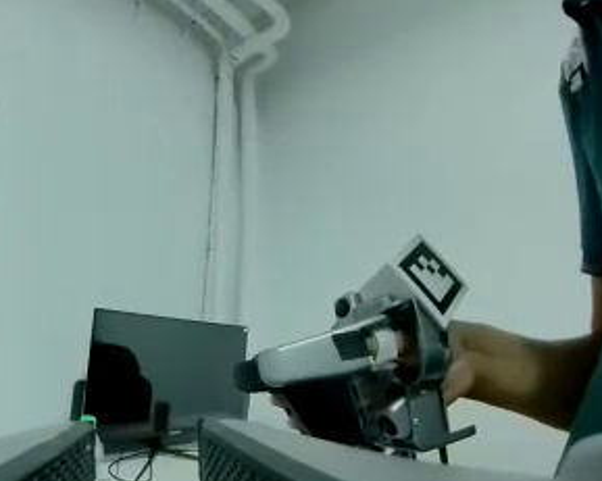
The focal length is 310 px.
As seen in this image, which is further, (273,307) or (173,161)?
(273,307)

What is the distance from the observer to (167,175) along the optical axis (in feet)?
4.181

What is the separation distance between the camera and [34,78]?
77.7cm

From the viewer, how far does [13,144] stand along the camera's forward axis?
0.681 m

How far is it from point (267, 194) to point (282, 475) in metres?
1.664

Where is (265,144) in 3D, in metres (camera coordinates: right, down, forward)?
(-0.178, -0.545, 1.816)

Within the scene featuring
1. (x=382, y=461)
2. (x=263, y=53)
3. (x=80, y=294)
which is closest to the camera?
(x=382, y=461)

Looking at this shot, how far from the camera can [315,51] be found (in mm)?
1864

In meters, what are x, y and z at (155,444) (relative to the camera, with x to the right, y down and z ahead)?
(-0.406, 0.658, 0.804)

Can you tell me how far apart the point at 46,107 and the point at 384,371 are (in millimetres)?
1204

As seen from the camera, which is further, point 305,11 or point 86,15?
point 305,11

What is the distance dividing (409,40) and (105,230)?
173.0 cm

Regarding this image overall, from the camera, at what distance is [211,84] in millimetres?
1734

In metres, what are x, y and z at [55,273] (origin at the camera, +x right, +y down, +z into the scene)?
(-0.722, 0.092, 0.742)

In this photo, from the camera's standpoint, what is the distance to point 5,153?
65.3 cm

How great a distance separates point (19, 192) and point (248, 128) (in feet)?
4.397

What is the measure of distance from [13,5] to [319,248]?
1648 mm

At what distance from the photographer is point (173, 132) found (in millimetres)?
1367

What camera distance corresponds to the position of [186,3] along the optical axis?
1.475 m

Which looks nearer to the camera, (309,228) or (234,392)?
(234,392)

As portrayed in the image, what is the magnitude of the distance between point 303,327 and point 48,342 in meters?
1.046

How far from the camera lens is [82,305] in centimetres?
80.5

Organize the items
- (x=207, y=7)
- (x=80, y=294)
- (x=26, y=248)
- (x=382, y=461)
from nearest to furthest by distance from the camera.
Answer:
(x=382, y=461), (x=26, y=248), (x=80, y=294), (x=207, y=7)
